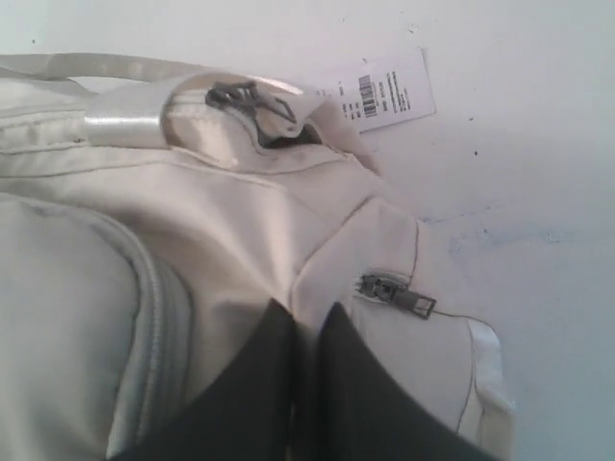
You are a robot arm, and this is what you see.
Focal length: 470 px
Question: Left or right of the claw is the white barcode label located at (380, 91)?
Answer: right

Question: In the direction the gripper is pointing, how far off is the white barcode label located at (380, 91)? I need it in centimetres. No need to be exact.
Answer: 23 cm

